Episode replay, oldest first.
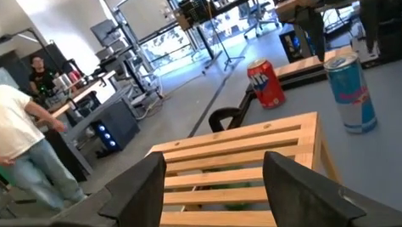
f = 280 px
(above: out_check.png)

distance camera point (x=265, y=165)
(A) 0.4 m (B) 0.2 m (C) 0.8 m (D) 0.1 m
D
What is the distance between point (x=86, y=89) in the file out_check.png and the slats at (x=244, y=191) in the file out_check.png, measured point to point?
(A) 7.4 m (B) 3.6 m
B
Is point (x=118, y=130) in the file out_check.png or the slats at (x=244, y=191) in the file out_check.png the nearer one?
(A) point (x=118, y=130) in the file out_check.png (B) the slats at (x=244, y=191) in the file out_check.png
B
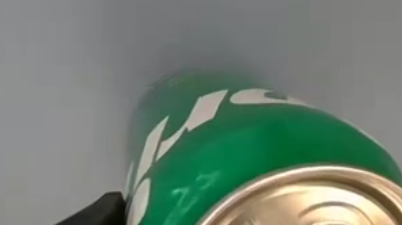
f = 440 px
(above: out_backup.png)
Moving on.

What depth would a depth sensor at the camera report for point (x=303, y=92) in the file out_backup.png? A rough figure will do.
0.2 m
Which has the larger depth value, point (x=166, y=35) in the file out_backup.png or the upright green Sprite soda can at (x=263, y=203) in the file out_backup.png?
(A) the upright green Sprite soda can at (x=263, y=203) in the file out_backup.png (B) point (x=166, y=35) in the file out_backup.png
B
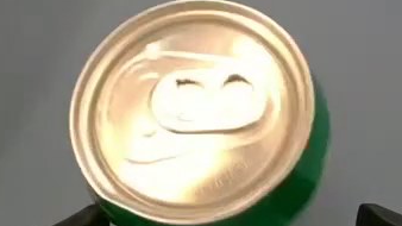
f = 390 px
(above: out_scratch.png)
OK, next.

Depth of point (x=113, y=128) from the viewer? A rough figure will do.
0.1 m
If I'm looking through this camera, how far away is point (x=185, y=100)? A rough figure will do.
0.1 m
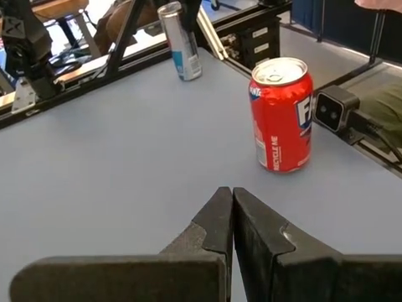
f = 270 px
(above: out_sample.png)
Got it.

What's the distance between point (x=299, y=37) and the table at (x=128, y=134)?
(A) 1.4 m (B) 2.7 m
B
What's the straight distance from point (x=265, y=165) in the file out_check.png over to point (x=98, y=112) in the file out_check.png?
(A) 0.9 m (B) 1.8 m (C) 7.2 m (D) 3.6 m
D
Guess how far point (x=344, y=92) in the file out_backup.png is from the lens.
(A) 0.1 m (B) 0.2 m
B
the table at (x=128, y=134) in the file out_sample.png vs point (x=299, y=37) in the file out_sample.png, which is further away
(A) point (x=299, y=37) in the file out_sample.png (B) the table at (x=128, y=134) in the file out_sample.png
A
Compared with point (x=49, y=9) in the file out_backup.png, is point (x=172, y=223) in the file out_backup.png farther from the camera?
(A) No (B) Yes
A
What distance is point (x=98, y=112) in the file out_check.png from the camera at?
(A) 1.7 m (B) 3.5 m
B
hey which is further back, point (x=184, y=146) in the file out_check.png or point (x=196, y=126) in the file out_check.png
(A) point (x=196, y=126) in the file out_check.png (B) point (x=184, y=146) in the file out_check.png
A
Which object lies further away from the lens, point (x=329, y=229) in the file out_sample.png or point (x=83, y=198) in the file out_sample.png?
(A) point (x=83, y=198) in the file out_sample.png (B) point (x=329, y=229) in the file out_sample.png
A
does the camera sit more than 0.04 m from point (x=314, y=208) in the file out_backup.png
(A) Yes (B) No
A
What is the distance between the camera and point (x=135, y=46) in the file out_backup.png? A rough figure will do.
0.2 m
